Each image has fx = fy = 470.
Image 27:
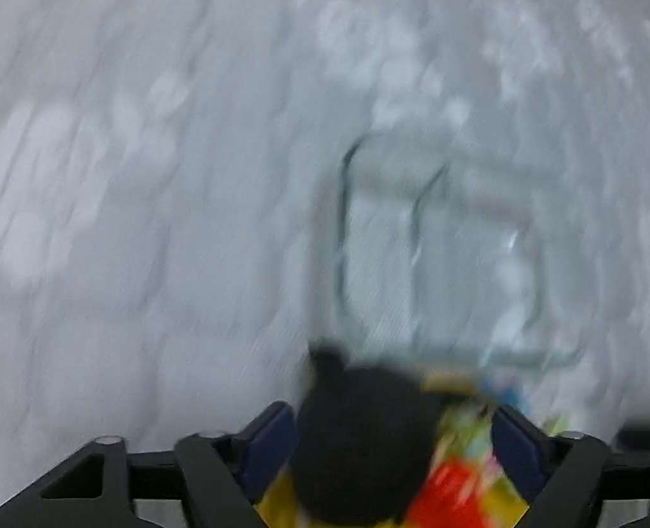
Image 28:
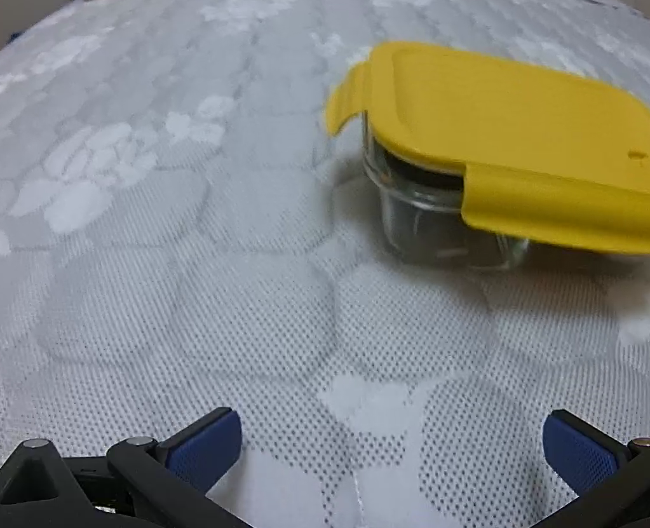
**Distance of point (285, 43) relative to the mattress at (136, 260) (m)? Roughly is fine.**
0.33

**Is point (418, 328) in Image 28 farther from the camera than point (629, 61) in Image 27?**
No

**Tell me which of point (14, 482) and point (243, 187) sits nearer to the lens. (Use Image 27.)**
point (14, 482)

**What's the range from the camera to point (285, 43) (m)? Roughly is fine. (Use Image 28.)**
0.46

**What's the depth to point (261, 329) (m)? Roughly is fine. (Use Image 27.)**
0.27

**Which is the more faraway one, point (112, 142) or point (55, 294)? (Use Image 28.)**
point (112, 142)

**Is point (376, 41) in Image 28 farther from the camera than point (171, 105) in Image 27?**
Yes

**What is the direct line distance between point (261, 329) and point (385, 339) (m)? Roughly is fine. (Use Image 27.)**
0.08

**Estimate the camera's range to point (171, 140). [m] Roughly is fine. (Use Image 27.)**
0.29

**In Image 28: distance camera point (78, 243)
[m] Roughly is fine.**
0.24

